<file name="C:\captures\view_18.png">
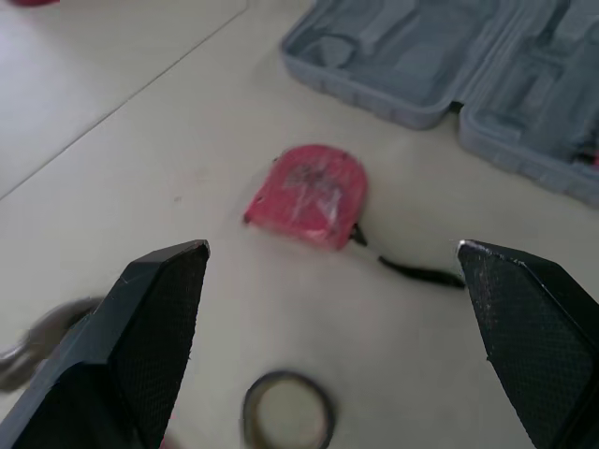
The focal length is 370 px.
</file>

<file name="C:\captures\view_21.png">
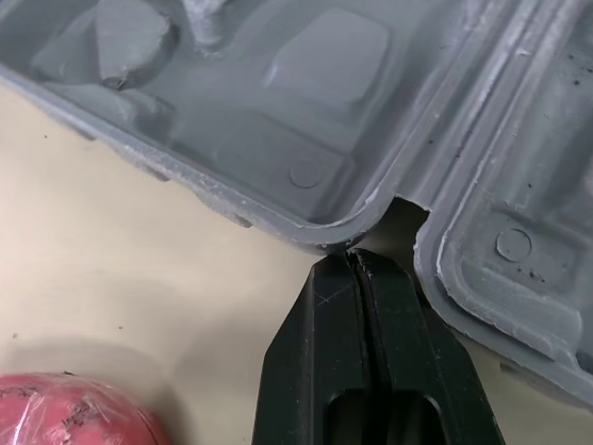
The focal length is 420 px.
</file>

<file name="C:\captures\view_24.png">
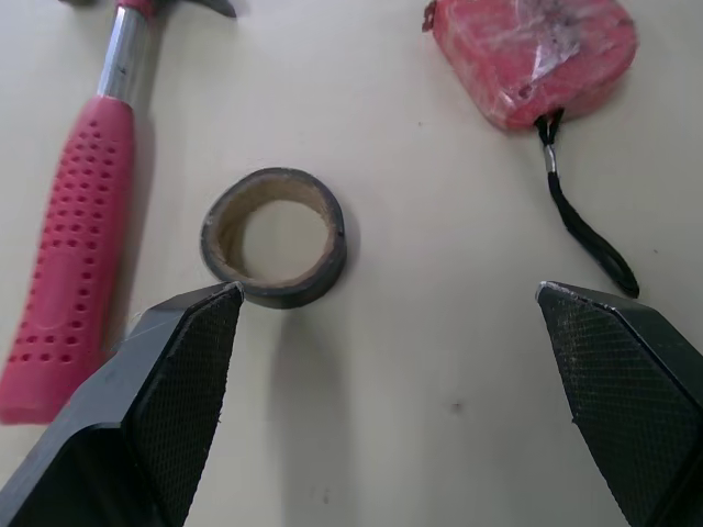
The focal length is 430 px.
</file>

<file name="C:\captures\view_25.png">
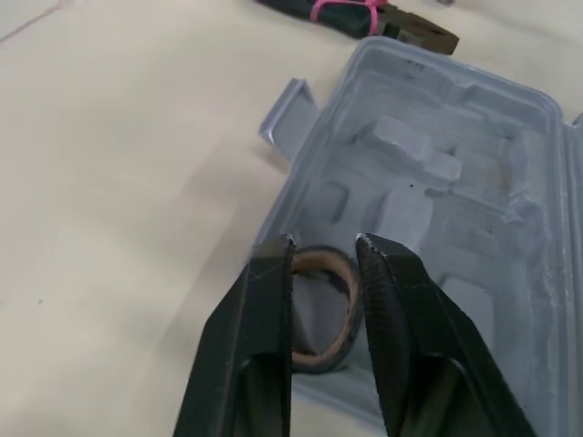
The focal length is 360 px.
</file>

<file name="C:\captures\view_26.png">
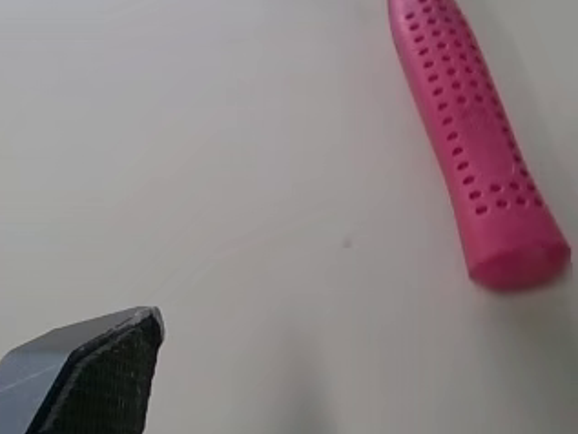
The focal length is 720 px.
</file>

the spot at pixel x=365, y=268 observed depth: 6 inches
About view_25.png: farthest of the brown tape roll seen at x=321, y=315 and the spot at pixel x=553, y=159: the spot at pixel x=553, y=159
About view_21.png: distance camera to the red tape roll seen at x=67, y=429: 3 inches
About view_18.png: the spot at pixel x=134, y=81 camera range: 11 inches
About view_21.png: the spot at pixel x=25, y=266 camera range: 4 inches
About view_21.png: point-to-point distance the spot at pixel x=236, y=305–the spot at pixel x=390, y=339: 2 inches
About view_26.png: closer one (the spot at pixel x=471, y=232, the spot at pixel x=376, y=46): the spot at pixel x=471, y=232
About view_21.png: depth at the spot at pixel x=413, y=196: 3 inches
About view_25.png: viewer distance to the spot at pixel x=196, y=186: 6 inches
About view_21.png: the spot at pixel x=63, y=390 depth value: 3 inches
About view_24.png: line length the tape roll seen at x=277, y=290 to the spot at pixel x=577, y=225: 4 inches
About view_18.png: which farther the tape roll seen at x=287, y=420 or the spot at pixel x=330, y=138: the spot at pixel x=330, y=138
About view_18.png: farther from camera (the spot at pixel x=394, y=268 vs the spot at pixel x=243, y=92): the spot at pixel x=243, y=92
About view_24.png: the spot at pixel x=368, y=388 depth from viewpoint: 4 inches
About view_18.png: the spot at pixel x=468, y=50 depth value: 10 inches
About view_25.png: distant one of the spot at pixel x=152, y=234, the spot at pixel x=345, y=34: the spot at pixel x=345, y=34
